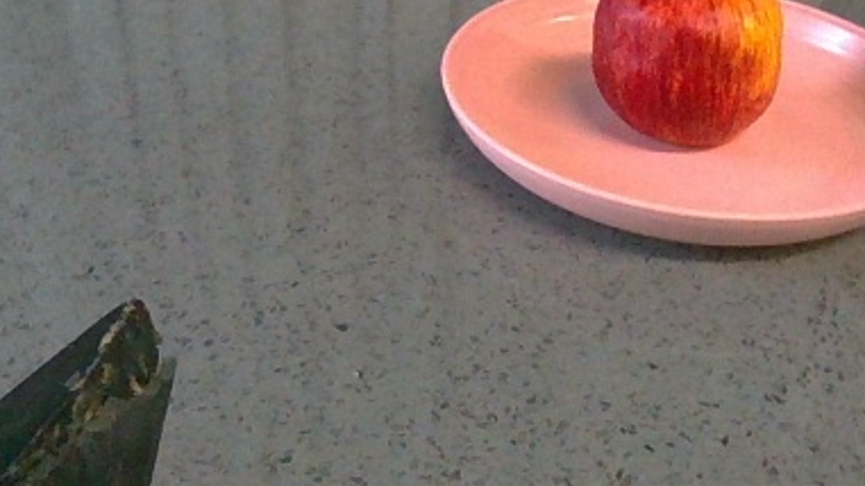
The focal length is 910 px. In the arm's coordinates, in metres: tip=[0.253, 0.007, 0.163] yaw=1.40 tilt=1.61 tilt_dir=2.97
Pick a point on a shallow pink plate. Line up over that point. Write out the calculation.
Shallow pink plate: at (857, 132)
Where the gripper would land: below the image
Error right in the image: about 0.157 m
Error up in the image: about 0.231 m
Image right, in the arm's axes = (cos(yaw), sin(yaw)) = (cos(1.40), sin(1.40)) = (0.170, 0.985)
Image up, in the arm's axes = (-sin(yaw), cos(yaw)) = (-0.985, 0.170)
Move = error right * image right + error up * image up = 0.157 * (0.170, 0.985) + 0.231 * (-0.985, 0.170) = (-0.201, 0.194) m
Goal = tip + move = (0.253, 0.007) + (-0.201, 0.194) = (0.052, 0.201) m
Distance to move = sqrt((-0.201)^2 + 0.194^2) = 0.279 m
Already lined up (within 0.02 m)? 0.279 >= 0.02, so no
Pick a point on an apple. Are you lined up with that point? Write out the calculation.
Apple: at (684, 28)
Where the gripper would land: below the image
Error right in the image: about 0.077 m
Error up in the image: about 0.213 m
Image right, in the arm's axes = (cos(yaw), sin(yaw)) = (cos(1.40), sin(1.40)) = (0.170, 0.985)
Image up, in the arm's axes = (-sin(yaw), cos(yaw)) = (-0.985, 0.170)
Move = error right * image right + error up * image up = 0.077 * (0.170, 0.985) + 0.213 * (-0.985, 0.170) = (-0.197, 0.112) m
Goal = tip + move = (0.253, 0.007) + (-0.197, 0.112) = (0.056, 0.119) m
Distance to move = sqrt((-0.197)^2 + 0.112^2) = 0.227 m
Lined up (within 0.02 m)? 0.227 >= 0.02, so no
